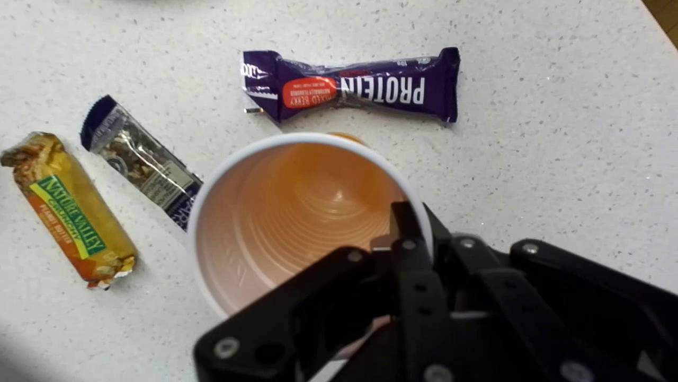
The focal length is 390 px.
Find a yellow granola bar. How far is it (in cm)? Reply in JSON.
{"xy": [77, 213], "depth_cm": 28.9}
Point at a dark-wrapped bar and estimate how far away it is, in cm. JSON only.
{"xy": [143, 156], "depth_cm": 28.6}
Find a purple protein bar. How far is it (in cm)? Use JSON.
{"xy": [370, 95], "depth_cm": 25.1}
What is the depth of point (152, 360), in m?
0.354
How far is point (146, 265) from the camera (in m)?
0.328
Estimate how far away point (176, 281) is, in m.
0.330
